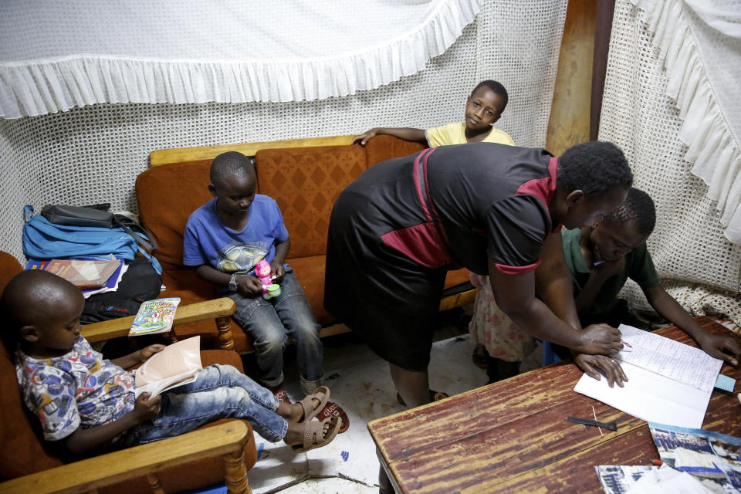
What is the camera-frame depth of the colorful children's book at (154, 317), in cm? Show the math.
Edge pixels: (128, 336), (179, 298)
Physical size across the line of sight ≈ 23.5 cm
Apparent size = sqrt((179 - 128)^2 + (336 - 298)^2) = 64 px
Focal length ≈ 470 px
Depth = focal length * physical size / apparent size = 470 * 23.5 / 64 = 172.6 cm
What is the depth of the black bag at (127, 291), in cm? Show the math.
Edge pixels: (82, 323), (153, 267)
Physical size across the line of sight ≈ 38.7 cm
Apparent size = sqrt((153 - 82)^2 + (323 - 267)^2) = 90 px
Depth = focal length * physical size / apparent size = 470 * 38.7 / 90 = 202.1 cm
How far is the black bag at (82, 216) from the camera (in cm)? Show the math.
Edge pixels: (40, 214), (114, 219)
Physical size across the line of sight ≈ 34.7 cm
Apparent size = sqrt((114 - 40)^2 + (219 - 214)^2) = 74 px
Depth = focal length * physical size / apparent size = 470 * 34.7 / 74 = 220.4 cm
